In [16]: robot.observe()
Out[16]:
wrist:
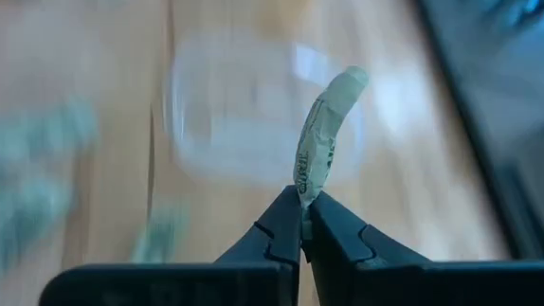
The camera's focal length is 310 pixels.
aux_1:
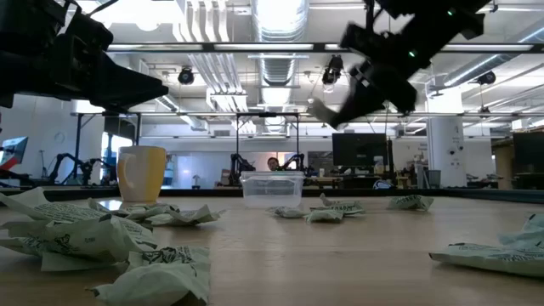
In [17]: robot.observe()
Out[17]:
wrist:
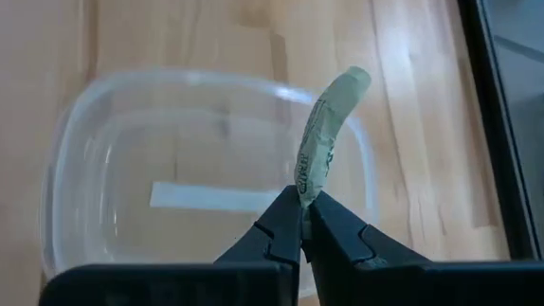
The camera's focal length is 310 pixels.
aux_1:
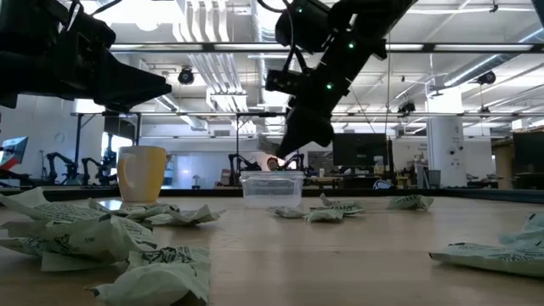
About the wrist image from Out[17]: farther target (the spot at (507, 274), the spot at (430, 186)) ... the spot at (430, 186)
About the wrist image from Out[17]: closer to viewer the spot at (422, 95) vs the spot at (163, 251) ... the spot at (163, 251)
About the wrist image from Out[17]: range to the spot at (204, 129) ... 17.8 cm
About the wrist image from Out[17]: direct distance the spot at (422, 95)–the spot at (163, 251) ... 24.4 cm
